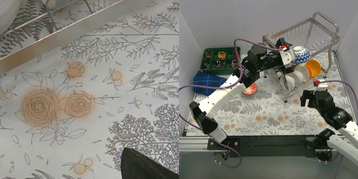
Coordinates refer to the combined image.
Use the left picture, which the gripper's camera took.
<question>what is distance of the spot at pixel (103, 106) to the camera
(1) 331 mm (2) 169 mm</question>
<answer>1</answer>
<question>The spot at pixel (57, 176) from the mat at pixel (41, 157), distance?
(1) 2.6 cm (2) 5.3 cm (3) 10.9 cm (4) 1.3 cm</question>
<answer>1</answer>
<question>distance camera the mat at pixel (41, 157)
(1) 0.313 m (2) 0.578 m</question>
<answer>1</answer>
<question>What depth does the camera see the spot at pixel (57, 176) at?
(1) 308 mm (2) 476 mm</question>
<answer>1</answer>
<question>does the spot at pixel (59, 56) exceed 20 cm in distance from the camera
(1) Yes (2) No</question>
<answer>1</answer>
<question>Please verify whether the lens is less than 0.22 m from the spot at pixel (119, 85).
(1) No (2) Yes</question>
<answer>1</answer>
